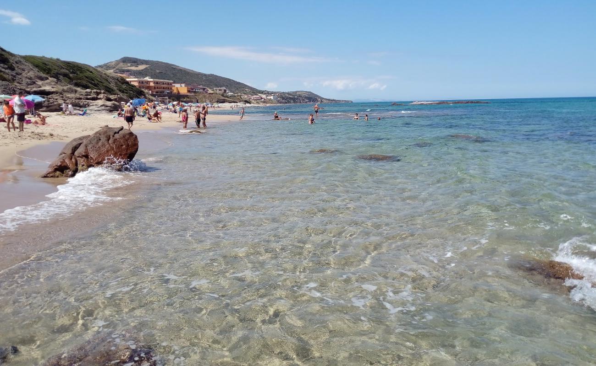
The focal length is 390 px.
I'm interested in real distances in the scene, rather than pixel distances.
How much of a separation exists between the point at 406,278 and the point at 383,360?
5.74 ft

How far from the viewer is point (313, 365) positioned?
3.33 m

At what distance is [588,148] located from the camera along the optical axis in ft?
59.3

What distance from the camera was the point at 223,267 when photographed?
5250 mm

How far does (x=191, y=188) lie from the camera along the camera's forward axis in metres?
10.1

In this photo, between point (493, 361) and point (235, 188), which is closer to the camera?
point (493, 361)

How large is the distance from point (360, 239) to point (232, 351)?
3338 millimetres

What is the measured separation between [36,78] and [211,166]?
172ft

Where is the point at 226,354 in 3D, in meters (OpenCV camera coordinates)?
(-0.64, 1.54, 3.46)

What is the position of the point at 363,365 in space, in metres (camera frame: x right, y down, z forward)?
(0.56, 1.58, 3.33)

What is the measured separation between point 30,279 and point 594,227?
8.85 metres

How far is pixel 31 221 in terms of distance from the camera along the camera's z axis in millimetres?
6836

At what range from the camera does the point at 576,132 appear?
86.7 feet

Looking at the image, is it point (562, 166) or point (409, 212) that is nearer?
point (409, 212)

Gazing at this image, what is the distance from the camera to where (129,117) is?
24562 millimetres

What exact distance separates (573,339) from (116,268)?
17.3 feet

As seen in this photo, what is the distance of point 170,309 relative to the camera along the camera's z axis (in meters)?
4.17

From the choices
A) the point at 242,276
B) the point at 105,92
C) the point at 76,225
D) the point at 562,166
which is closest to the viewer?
the point at 242,276

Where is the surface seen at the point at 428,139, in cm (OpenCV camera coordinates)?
(799, -268, 2370)

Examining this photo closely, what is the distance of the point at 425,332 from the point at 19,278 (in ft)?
15.6

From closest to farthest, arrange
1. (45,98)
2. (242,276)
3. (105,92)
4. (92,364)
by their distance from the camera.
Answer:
(92,364)
(242,276)
(45,98)
(105,92)

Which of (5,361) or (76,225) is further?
(76,225)

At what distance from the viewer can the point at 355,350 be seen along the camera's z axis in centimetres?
354
